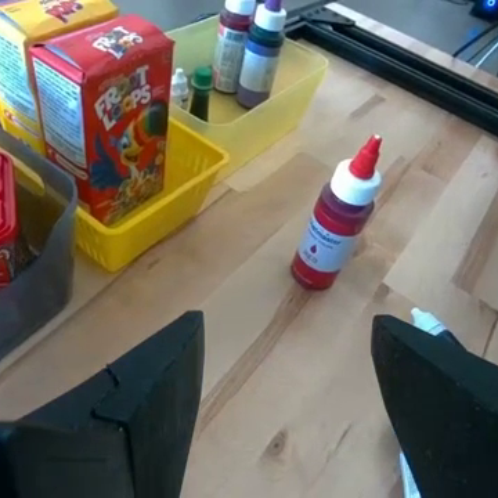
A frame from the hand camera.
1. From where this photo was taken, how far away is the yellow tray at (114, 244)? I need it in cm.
26.1 centimetres
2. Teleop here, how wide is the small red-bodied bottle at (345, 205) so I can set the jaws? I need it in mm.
32 millimetres
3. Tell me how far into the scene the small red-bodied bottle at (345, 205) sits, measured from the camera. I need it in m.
0.266 metres
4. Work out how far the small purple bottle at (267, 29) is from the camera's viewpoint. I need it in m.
0.402 metres
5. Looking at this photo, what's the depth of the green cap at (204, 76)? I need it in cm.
36.5 centimetres
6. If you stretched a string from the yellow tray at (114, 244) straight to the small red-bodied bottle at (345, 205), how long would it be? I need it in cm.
13.8 centimetres
